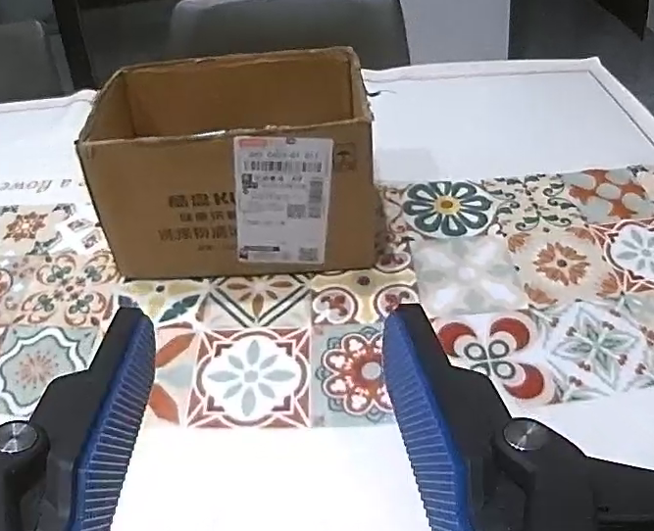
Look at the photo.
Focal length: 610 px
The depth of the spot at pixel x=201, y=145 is 44cm.
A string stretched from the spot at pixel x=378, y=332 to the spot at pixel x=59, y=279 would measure 30cm.
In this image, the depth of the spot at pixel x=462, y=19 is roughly 158cm.
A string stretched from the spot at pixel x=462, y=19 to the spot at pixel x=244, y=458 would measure 151cm.
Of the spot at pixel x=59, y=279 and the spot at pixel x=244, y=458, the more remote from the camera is the spot at pixel x=59, y=279.
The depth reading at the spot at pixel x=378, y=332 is 48cm.
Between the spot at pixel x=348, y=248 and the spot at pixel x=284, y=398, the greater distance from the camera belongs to the spot at pixel x=348, y=248.
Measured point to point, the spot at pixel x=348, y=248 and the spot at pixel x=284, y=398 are 14cm apart.
